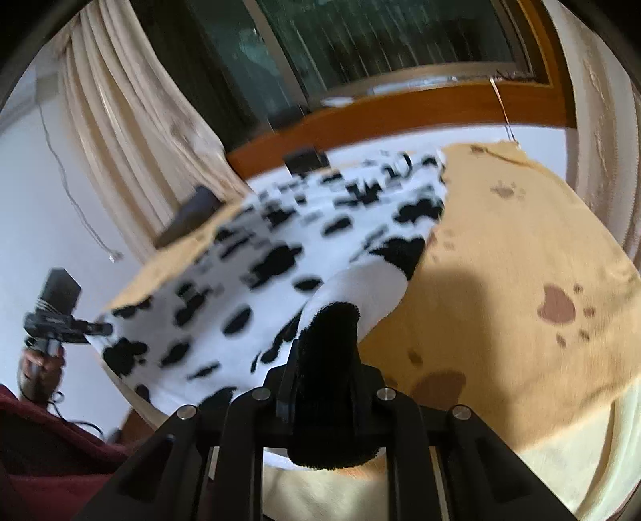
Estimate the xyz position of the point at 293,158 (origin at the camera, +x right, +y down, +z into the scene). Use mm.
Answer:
(-86, -348, 636)

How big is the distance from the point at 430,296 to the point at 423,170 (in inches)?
8.85

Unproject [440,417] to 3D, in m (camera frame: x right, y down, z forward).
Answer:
(0.039, 0.046, 0.066)

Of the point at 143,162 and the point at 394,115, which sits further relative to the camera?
the point at 143,162

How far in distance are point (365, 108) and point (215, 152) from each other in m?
0.517

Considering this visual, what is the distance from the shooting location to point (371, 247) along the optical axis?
0.259 metres

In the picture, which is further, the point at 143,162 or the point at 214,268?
the point at 143,162

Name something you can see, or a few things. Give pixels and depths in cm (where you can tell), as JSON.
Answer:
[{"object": "garment", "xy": [248, 281], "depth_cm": 30.7}, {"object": "blanket", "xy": [521, 261], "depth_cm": 17.1}, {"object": "cream curtain", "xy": [132, 132]}]

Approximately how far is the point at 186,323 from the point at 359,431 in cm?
29.9

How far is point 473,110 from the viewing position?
1.297 ft

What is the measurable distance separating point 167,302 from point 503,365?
0.447m

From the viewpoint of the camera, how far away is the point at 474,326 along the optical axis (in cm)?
15.1

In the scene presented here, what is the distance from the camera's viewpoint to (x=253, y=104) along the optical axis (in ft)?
2.679

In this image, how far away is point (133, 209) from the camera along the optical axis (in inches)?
37.75

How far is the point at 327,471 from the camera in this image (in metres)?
0.114

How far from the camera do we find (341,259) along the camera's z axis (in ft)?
0.862

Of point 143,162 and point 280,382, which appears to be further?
point 143,162

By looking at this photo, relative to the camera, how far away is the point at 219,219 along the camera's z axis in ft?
2.321
